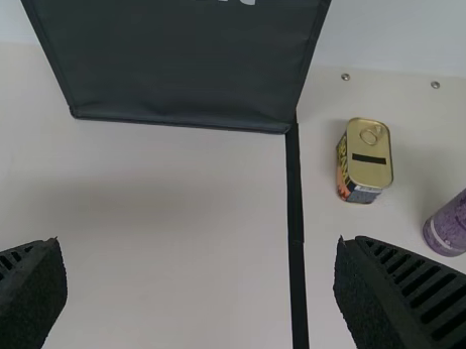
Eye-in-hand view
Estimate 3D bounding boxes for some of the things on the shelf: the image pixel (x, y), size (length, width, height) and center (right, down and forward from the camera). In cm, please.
- gold tin can: [364, 161]; [10.4, 6.1, 4.7]; [16.1, -1.3, 51.0] cm

